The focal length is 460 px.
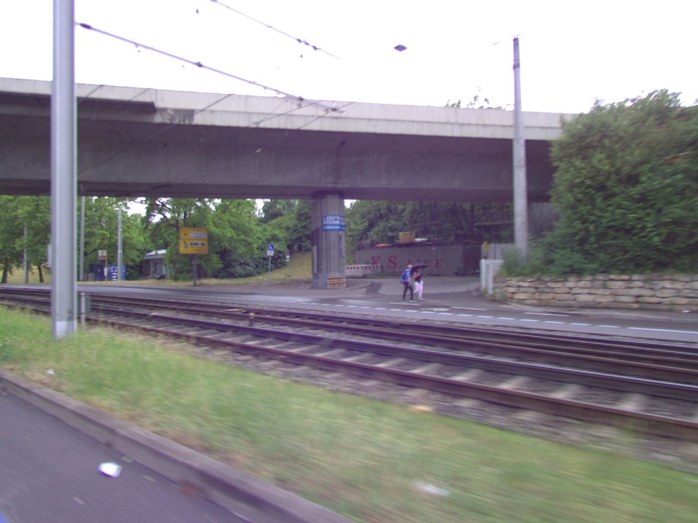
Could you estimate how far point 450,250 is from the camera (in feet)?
127

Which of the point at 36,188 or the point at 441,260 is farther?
the point at 441,260

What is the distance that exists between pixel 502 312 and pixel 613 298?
3927mm

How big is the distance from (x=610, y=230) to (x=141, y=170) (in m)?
23.8

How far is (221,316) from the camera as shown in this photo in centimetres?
1542

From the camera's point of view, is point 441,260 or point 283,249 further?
point 283,249

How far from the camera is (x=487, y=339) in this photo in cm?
951

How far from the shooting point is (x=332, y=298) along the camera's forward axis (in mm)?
26846

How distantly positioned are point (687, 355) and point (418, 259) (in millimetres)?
33273

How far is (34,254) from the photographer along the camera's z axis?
2158 inches

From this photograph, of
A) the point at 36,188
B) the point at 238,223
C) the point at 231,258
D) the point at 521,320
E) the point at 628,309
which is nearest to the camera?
the point at 521,320

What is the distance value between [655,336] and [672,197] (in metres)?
8.43

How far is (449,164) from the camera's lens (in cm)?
3066

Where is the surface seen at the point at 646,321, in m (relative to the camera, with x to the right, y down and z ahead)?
(9.35, 1.84, 14.98)

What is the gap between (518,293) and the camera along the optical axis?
19932mm

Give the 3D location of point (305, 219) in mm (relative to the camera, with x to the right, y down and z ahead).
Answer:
(-5937, -5538, 62475)

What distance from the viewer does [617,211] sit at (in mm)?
17956

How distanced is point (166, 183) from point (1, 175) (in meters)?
8.48

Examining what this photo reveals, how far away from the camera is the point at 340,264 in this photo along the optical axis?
2990cm

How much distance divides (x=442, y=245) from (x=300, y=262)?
83.5ft

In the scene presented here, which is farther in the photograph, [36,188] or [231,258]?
[231,258]

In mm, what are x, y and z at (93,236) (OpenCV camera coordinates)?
(-31567, -2959, 55875)

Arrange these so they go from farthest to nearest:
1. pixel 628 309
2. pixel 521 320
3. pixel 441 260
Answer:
pixel 441 260, pixel 628 309, pixel 521 320
